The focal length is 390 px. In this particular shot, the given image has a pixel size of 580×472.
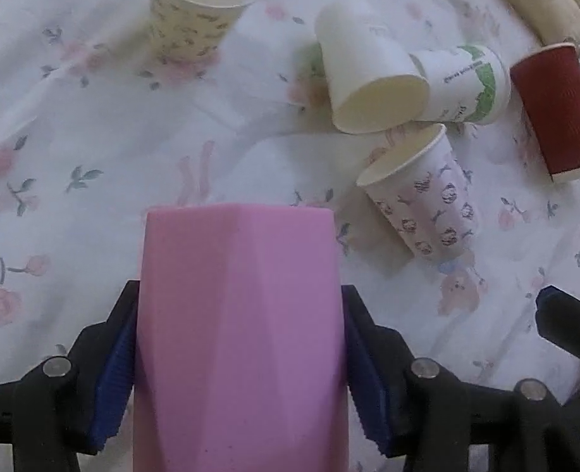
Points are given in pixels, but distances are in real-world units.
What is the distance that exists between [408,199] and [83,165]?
0.617 ft

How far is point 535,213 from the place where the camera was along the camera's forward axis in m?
0.326

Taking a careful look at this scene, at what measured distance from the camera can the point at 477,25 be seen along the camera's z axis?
347 millimetres

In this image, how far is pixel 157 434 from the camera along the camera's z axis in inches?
3.19

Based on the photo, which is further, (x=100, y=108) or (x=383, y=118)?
(x=383, y=118)

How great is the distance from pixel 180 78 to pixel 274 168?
8.5 cm

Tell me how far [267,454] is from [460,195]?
19.1 cm

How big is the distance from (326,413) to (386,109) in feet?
0.688

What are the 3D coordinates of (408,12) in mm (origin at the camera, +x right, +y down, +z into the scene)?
(125, -215, 329)

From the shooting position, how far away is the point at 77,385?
70 millimetres

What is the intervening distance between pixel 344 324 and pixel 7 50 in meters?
0.244

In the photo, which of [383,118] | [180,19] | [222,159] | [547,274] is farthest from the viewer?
[547,274]

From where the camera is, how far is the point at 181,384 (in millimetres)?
79

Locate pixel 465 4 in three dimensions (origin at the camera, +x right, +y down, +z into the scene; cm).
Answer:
(20.6, -24.8, 34.8)

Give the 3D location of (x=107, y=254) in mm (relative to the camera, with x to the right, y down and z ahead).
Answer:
(-97, 11, 192)

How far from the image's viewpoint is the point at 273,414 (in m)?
0.080

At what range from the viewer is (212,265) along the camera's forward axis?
0.083m

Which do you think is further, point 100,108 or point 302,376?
point 100,108

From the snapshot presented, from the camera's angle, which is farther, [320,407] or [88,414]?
[320,407]

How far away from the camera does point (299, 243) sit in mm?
91

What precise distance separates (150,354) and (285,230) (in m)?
0.043

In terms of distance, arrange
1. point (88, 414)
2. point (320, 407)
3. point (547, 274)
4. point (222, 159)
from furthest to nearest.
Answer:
point (547, 274)
point (222, 159)
point (320, 407)
point (88, 414)

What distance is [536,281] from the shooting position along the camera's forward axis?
295 mm
